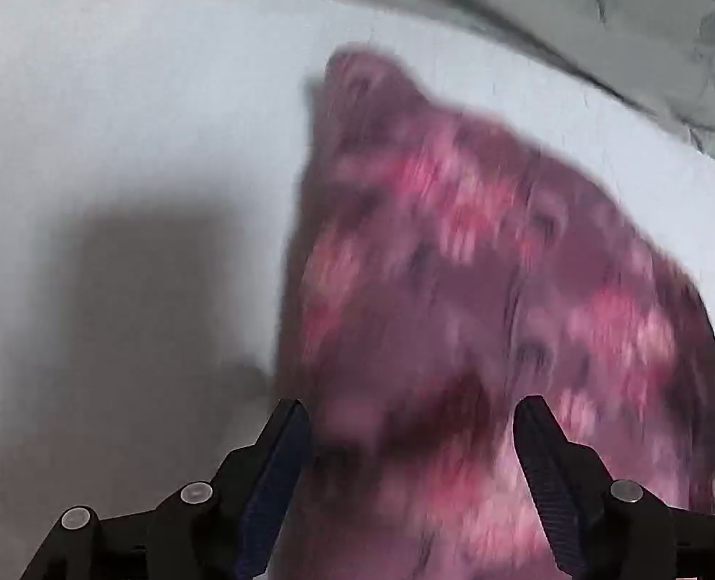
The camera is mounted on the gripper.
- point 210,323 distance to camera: 159 millimeters
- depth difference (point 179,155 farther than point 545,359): 38 millimeters
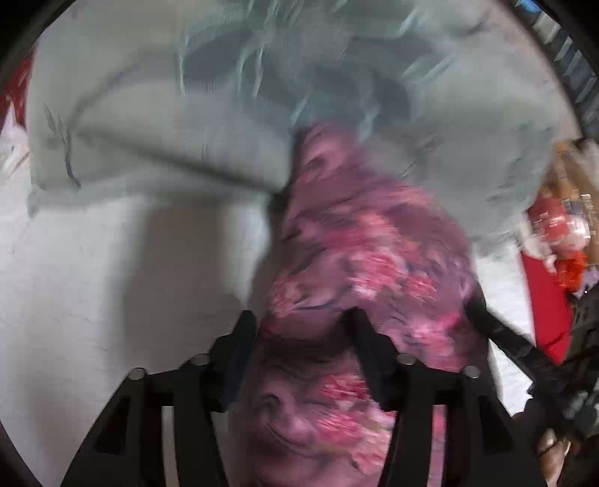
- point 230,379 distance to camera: 72 millimeters
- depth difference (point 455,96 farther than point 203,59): 22 millimeters
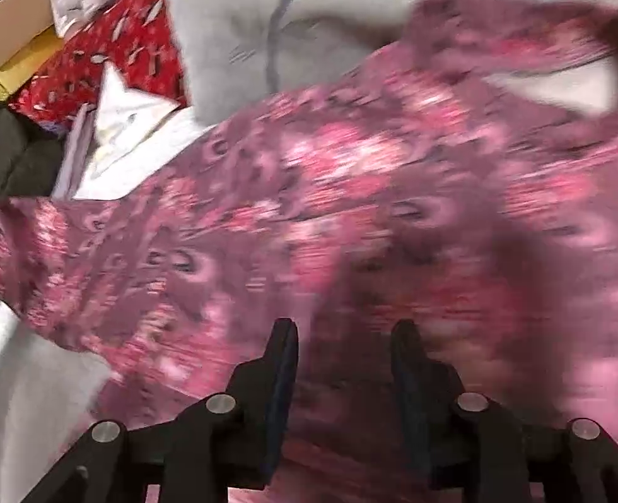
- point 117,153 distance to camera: 472 millimeters
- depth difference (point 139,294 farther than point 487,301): 83 millimeters
